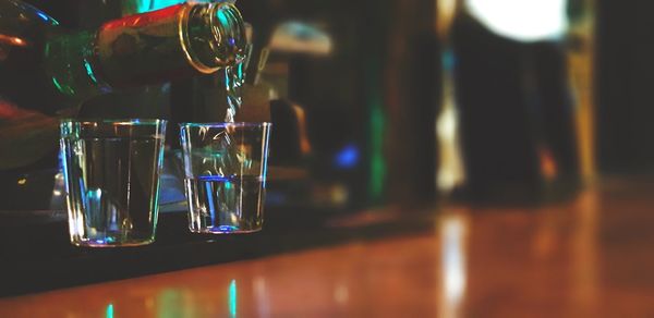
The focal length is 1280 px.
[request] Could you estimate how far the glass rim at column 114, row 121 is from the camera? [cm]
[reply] Depth: 61.1 cm.
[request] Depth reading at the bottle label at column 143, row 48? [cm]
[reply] Around 55.4 cm.
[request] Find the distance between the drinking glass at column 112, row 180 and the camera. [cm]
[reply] Approximately 61.3 cm.
